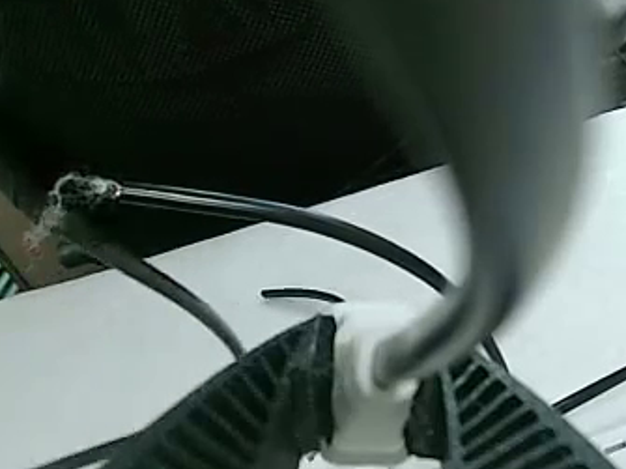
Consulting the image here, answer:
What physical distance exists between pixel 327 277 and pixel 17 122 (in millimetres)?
281

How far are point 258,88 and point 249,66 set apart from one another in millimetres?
19

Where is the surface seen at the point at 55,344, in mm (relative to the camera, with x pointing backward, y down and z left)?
(-468, 58, 137)

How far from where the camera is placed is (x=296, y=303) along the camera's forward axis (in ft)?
1.332

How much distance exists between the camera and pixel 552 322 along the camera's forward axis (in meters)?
0.325

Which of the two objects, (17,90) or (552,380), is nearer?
(552,380)

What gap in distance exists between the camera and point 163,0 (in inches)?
19.96

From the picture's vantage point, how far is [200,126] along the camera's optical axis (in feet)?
1.915

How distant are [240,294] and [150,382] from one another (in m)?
0.060

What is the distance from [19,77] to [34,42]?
3.2 centimetres

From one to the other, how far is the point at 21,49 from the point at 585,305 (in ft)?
1.227

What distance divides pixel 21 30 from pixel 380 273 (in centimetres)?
27.4

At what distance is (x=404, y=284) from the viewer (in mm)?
382

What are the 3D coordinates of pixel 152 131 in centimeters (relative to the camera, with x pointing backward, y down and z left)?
(-58.7, -7.0, 10.9)

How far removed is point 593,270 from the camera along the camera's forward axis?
0.339 meters

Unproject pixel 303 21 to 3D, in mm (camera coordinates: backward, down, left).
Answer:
(-529, -134, 6)

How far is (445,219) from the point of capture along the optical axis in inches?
16.02

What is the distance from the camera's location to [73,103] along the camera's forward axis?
1.852 feet

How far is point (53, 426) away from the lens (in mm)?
413
